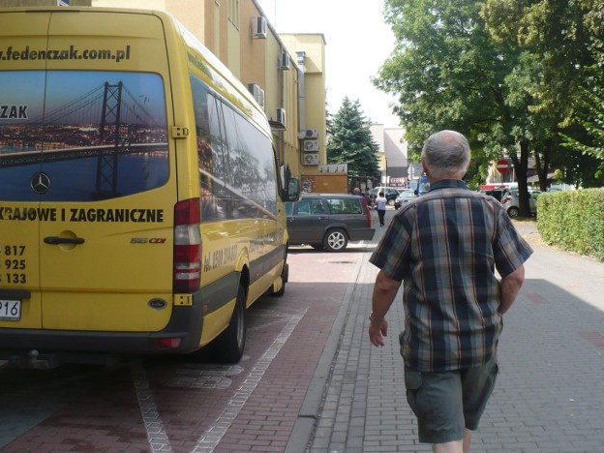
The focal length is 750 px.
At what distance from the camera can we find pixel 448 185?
10.7 feet

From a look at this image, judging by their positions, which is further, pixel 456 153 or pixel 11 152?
pixel 11 152

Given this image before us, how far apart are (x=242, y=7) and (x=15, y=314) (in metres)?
26.5

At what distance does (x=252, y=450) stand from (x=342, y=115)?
6393 cm

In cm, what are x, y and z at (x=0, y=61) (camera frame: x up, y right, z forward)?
(118, -216, 536)

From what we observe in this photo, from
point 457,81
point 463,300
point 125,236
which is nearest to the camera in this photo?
point 463,300

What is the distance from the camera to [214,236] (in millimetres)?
5773

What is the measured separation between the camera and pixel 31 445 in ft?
15.9

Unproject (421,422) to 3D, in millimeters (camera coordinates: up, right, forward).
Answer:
(-835, 509, 3186)

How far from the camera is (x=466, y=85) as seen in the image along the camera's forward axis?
115 feet

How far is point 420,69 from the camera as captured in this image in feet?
119

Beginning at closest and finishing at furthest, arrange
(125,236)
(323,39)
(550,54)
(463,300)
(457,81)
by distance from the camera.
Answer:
(463,300)
(125,236)
(550,54)
(457,81)
(323,39)

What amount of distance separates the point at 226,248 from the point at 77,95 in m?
1.77

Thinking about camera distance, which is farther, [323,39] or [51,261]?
[323,39]

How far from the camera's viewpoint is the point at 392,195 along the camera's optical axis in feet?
212

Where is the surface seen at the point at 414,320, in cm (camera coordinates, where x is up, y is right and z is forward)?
(-41, 49, 323)

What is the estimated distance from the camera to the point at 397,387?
6485 mm

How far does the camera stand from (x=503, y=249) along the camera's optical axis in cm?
325

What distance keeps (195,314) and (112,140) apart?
1352 millimetres

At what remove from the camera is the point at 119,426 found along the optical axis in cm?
530

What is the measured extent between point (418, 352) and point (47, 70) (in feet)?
11.7

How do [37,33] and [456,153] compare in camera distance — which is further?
[37,33]

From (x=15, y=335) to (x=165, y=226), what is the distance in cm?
130
